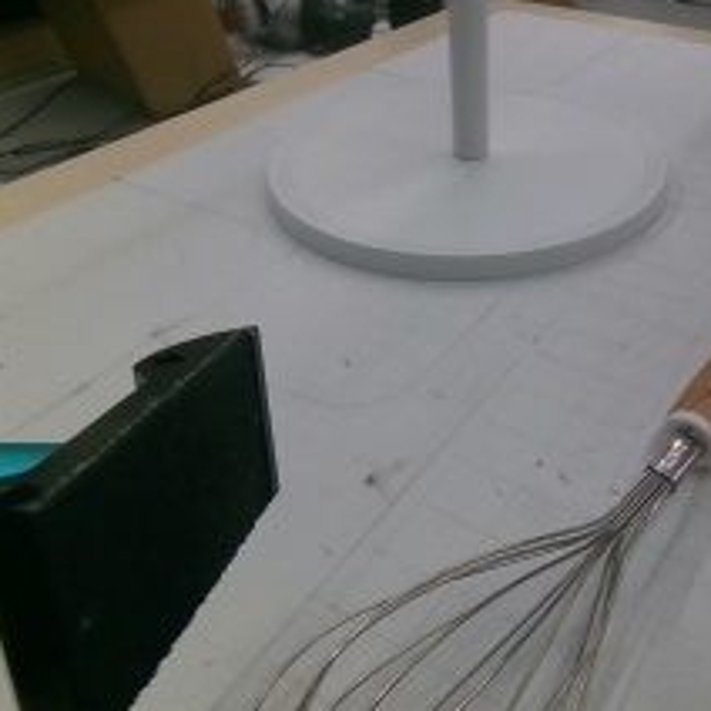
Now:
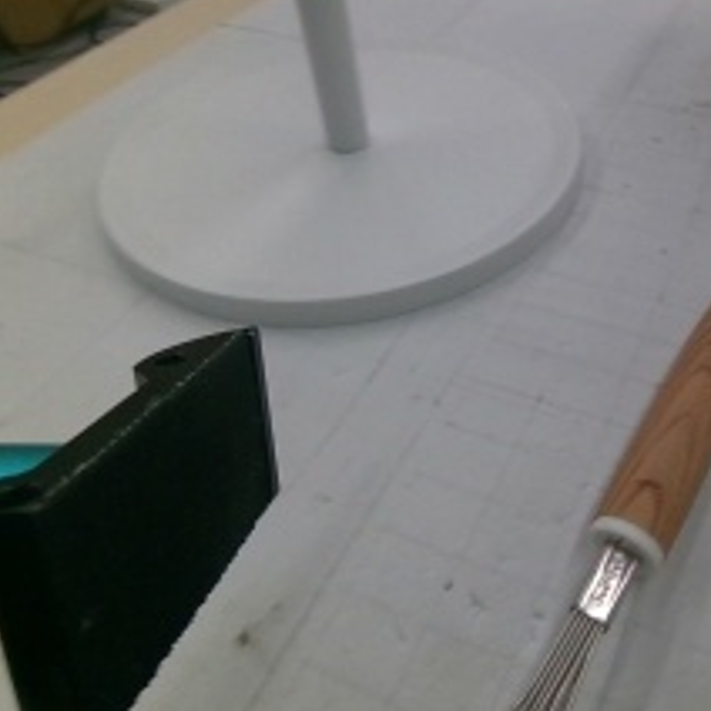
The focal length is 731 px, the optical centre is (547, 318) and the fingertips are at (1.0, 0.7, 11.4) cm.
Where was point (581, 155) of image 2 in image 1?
[667, 180]
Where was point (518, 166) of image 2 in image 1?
[613, 180]
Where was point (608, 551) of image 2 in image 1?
[678, 440]
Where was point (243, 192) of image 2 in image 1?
[384, 180]
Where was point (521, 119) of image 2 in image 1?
[618, 148]
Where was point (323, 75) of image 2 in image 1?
[461, 94]
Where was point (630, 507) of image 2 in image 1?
[699, 404]
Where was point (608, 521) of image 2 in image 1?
[680, 413]
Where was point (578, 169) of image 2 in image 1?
[664, 188]
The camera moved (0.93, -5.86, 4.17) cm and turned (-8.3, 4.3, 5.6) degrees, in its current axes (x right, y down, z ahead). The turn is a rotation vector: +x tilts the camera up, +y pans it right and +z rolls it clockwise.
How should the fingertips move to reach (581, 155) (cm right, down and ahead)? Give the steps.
Same point in image 1: (667, 180)
Lens distortion: small
With the camera's turn undone = (667, 180) rotated by (8.3, -4.3, -5.6) degrees = (595, 59)
Disparity in y = 59 − 155 = -96 px
Pixels from centre = 59 − 318 = -259 px
Depth = (focal length × move down − pixels from centre × move ahead) ÷ disparity = (731 × (-5.86) − (-259) × 4.17) ÷ (-96) = (-4283.66 − (-1080.03)) ÷ (-96) = -3203.63 ÷ (-96) = 33.4 cm
Right of the camera = (x − centre x) × depth ÷ focal length = (581 − 547) × 33.4 ÷ 731 = 1.6 cm
Down from the camera = (y − centre y) × depth ÷ focal length = (155 − 318) × 33.4 ÷ 731 = -7.4 cm
From the fingertips = (right, down, depth) − fingertips = (1.6, -7.4, 33.4) − (1.0, 0.7, 11.4) = (0.6, -8.1, 22.0) cm
Would closing now pinch that exact spot? no
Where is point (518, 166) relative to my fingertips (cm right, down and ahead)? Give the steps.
Same point in image 1: (613, 180)
Lens distortion: small
With the camera's turn undone = (613, 180) rotated by (8.3, -4.3, -5.6) degrees = (540, 64)
Disparity in y = 64 − 166 = -102 px
Pixels from centre = 64 − 318 = -254 px
Depth = (focal length × move down − pixels from centre × move ahead) ÷ disparity = (731 × (-5.86) − (-254) × 4.17) ÷ (-102) = (-4283.66 − (-1059.18)) ÷ (-102) = -3224.48 ÷ (-102) = 31.6 cm
Right of the camera = (x − centre x) × depth ÷ focal length = (518 − 547) × 31.6 ÷ 731 = -1.3 cm
Down from the camera = (y − centre y) × depth ÷ focal length = (166 − 318) × 31.6 ÷ 731 = -6.6 cm
From the fingertips = (right, down, depth) − fingertips = (-1.3, -6.6, 31.6) − (1.0, 0.7, 11.4) = (-2.3, -7.3, 20.2) cm
Would closing now pinch that exact spot? no
